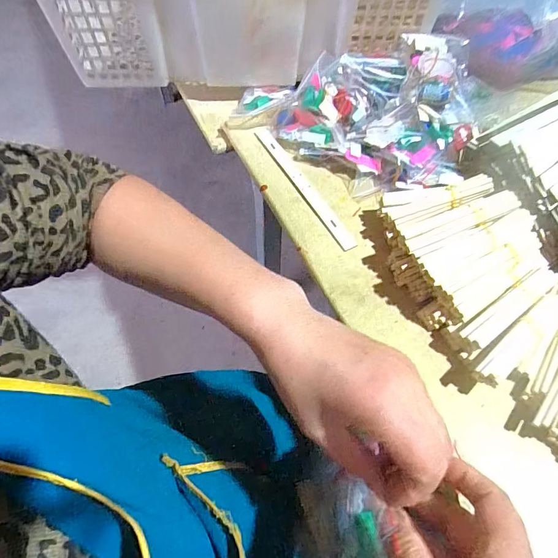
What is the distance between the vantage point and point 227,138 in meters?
0.50

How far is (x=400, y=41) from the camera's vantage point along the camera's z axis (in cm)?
49.0

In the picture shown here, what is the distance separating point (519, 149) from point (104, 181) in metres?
0.37

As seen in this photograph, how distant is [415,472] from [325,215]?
0.27m

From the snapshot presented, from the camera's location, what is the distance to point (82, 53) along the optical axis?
47.8cm

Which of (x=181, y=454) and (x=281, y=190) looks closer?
(x=181, y=454)

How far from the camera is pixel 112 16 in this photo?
1.440 feet

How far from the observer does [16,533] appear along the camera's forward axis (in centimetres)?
19.6

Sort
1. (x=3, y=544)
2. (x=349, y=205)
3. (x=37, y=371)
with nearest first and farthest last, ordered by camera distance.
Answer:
(x=3, y=544)
(x=37, y=371)
(x=349, y=205)

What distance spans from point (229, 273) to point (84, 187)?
0.433ft

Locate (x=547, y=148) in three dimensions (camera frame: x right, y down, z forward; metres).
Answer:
(0.258, -0.125, 0.389)

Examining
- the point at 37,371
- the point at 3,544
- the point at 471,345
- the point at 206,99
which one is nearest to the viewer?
the point at 3,544

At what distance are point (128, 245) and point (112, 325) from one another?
0.99 m

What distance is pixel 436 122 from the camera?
0.43 m

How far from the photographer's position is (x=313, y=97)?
487 millimetres

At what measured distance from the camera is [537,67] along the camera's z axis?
512mm

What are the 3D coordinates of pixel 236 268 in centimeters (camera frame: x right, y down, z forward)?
(-2.9, -0.7, 28.4)

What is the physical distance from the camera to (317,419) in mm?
239

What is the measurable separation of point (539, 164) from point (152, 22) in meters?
0.43

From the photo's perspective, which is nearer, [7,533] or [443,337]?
[7,533]

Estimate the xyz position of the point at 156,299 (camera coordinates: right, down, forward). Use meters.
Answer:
(-0.366, 0.061, 1.212)

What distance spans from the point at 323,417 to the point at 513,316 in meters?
0.20
